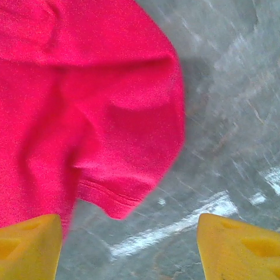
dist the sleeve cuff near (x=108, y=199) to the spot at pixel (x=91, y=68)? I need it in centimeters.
8.3 cm
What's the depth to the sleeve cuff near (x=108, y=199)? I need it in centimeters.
15.0 cm
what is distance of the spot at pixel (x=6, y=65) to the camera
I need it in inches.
5.2 in
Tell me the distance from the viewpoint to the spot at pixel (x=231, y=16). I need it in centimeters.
12.1 cm
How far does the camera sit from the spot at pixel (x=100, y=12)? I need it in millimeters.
120 mm
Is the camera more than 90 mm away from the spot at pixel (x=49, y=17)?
Yes
